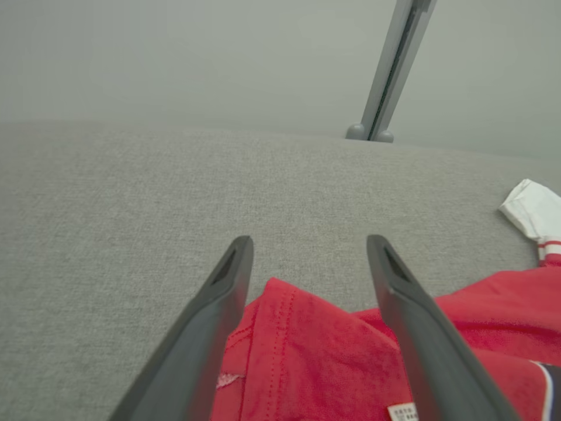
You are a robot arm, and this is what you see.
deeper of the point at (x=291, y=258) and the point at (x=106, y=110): The point at (x=106, y=110)
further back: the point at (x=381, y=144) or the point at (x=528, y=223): The point at (x=381, y=144)
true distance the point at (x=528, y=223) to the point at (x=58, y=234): 375 millimetres
